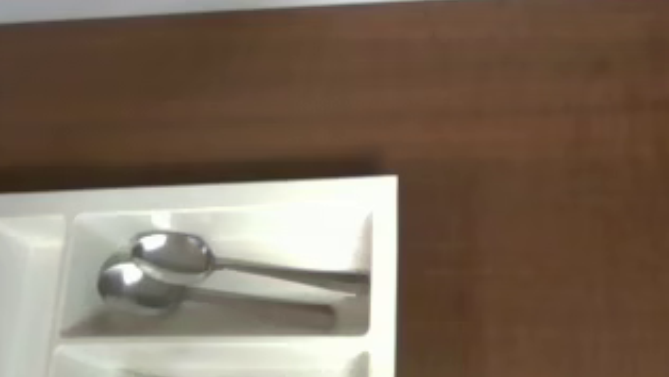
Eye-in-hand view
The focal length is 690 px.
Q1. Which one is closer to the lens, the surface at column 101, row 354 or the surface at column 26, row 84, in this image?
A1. The surface at column 101, row 354.

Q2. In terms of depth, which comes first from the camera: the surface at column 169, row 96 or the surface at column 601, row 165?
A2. The surface at column 601, row 165.

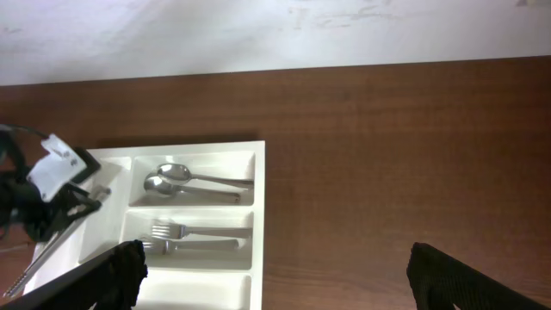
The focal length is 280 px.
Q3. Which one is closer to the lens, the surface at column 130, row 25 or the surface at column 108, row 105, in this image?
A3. The surface at column 130, row 25.

